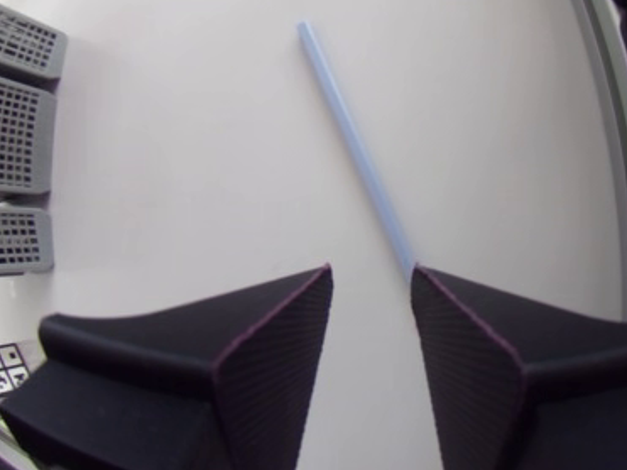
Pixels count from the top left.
Is the distance from the camera to the point at (x=190, y=36) greater than the distance to the point at (x=504, y=313)? (Y/N)

Y

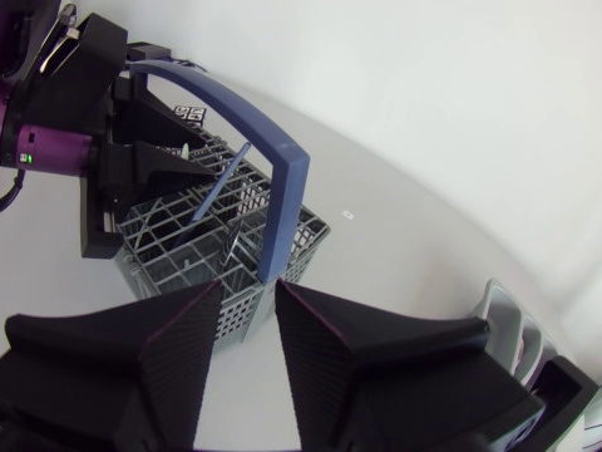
Is the distance from the camera to the point at (x=359, y=278) greater than the distance to the point at (x=472, y=131)? (Y/N)

N

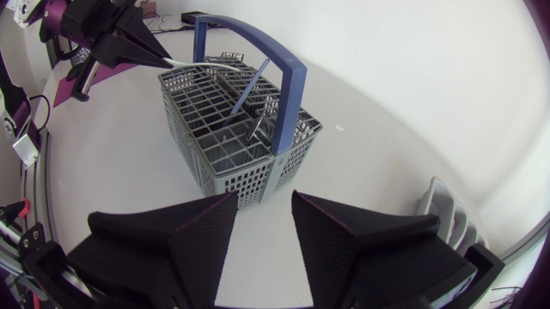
Is the distance from the camera to the point at (x=197, y=141) greater than the distance to the point at (x=328, y=19)? (Y/N)

N

